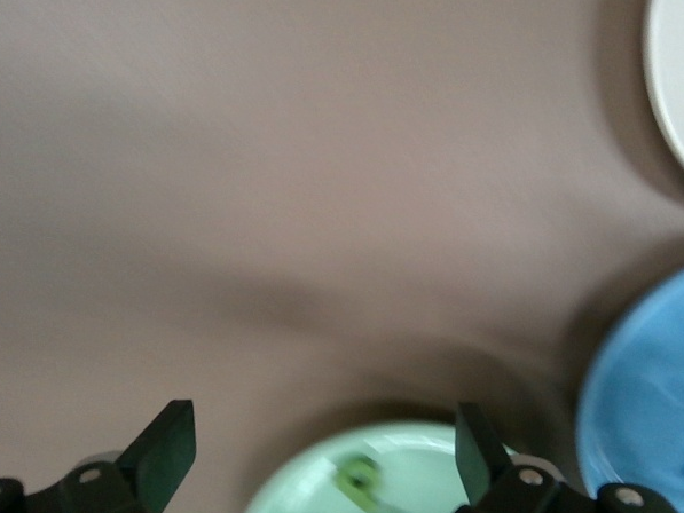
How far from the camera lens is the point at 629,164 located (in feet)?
0.765

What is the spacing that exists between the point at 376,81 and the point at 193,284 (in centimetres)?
14.7

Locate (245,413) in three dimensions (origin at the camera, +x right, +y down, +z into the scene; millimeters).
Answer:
(-57, 94, 264)

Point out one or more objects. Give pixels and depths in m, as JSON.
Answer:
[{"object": "green letter", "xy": [360, 478], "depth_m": 0.262}]

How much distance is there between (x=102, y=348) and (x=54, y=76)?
0.148 metres

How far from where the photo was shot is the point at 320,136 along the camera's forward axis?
232mm

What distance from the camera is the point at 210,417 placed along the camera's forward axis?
0.870 ft

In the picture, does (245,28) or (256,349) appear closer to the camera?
(245,28)

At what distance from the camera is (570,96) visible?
0.227m

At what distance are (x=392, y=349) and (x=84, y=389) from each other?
182 millimetres

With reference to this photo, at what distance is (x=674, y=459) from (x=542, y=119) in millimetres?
218

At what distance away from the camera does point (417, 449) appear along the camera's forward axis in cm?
25.9

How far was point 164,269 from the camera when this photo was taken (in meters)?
0.247

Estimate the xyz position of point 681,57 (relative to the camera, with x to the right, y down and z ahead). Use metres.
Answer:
(0.164, -0.096, 0.210)

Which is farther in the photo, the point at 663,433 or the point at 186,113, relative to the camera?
the point at 663,433

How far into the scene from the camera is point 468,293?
24.8cm

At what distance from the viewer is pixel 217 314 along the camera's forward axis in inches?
9.92
